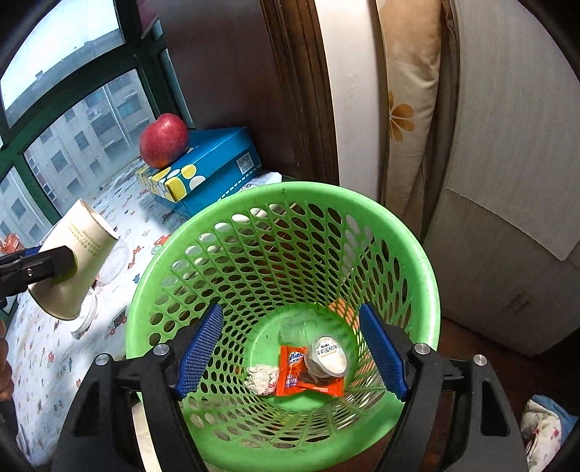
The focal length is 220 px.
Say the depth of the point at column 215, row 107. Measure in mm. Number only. 335
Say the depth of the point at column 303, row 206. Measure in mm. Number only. 253
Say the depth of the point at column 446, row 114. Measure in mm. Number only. 409
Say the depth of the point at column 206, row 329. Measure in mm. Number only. 94
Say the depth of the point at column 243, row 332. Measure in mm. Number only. 348
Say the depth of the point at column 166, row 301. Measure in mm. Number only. 211
